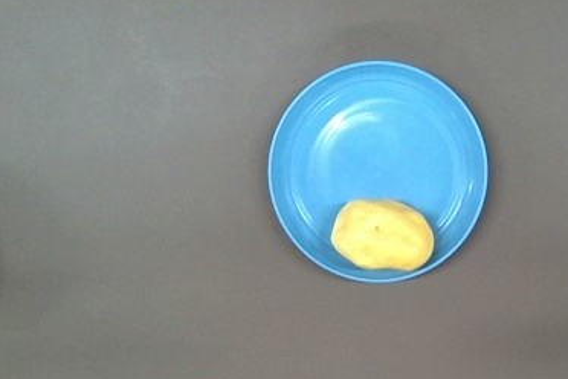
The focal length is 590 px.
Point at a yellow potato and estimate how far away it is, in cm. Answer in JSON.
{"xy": [380, 233], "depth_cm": 52.6}
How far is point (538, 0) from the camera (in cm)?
51.5
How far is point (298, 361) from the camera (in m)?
0.61
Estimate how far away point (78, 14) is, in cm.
54.8
